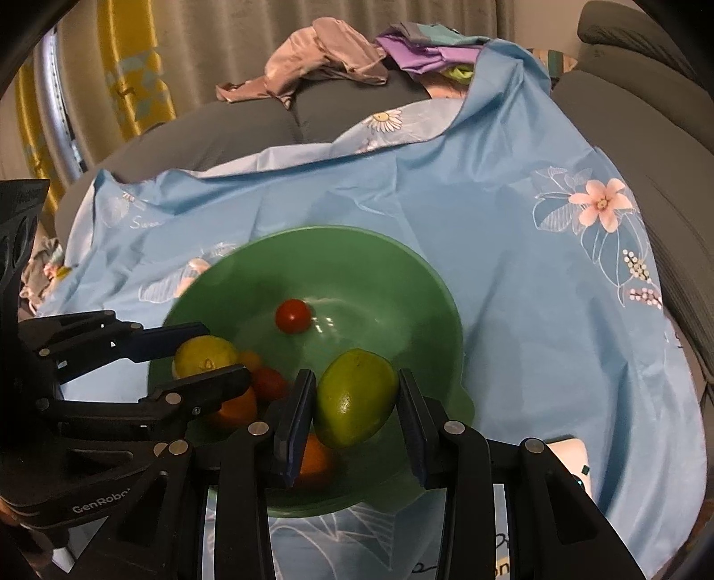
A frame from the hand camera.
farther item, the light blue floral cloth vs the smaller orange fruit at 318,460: the light blue floral cloth
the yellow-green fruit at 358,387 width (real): 3.1 cm
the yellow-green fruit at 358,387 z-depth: 9.9 cm
